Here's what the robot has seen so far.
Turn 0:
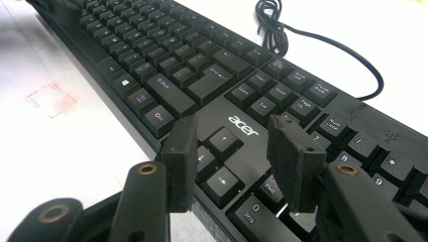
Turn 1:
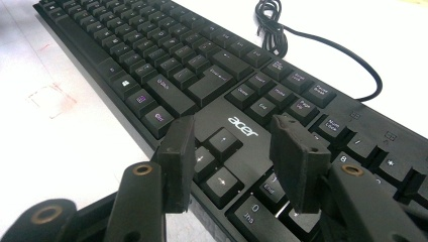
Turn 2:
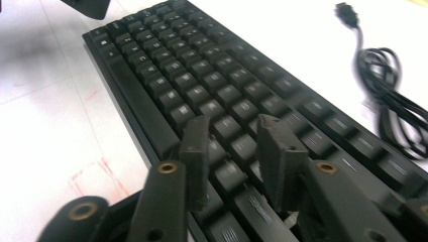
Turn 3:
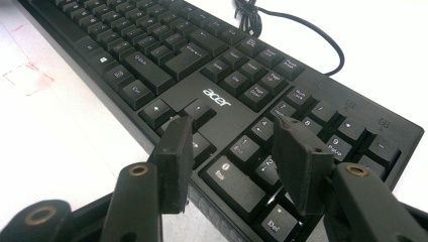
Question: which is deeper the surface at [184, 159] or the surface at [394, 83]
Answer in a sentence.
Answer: Comparing the surface at [184, 159] with the surface at [394, 83], the object at greater depth is the surface at [394, 83].

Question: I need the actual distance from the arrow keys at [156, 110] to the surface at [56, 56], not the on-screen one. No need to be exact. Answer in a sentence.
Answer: The straight-line distance between the arrow keys at [156, 110] and the surface at [56, 56] is 142 mm.

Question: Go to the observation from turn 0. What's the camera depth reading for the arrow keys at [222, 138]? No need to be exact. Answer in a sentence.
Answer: Along the camera's viewing axis, the arrow keys at [222, 138] are 137 mm out.

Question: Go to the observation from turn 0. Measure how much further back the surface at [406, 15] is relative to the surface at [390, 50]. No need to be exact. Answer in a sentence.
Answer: The additional distance from the camera to the surface at [406, 15], beyond the surface at [390, 50], is 42 mm.

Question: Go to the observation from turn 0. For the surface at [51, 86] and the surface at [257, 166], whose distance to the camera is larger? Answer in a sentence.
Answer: Between the surface at [51, 86] and the surface at [257, 166], the greater distance from the camera belongs to the surface at [51, 86].

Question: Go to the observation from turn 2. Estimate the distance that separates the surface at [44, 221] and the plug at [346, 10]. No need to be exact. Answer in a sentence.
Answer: From the surface at [44, 221] to the plug at [346, 10] it is 346 mm.

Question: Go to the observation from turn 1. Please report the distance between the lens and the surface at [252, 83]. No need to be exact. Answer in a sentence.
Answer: The depth of the surface at [252, 83] is 163 mm.

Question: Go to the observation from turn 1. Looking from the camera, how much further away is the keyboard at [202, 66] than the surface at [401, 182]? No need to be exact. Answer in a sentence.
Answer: Behind the surface at [401, 182], at a greater camera distance, sits the keyboard at [202, 66], by 64 mm.

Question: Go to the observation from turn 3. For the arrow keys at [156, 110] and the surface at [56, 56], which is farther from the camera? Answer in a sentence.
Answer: When the arrow keys at [156, 110] and the surface at [56, 56] are compared by camera distance, the farther is the surface at [56, 56].

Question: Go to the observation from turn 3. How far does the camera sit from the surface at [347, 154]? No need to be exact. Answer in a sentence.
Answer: In camera coordinates, the surface at [347, 154] has a depth of 125 mm.

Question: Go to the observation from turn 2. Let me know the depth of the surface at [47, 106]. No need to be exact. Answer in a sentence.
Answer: From where the picture was taken, the surface at [47, 106] is about 195 mm away.

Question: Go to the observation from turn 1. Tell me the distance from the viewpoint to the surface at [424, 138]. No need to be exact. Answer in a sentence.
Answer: Relative to the camera, the surface at [424, 138] sits at a depth of 134 mm.

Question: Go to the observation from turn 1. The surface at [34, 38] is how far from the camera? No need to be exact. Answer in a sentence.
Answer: The surface at [34, 38] has a depth from the camera of 255 mm.

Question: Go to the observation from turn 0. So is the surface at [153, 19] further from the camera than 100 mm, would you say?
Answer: yep

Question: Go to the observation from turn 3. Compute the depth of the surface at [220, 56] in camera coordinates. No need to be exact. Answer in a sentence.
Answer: The depth at the surface at [220, 56] is 175 mm.

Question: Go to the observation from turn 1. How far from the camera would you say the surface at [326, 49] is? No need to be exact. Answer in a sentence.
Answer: The surface at [326, 49] lies at roughly 224 mm from the camera.

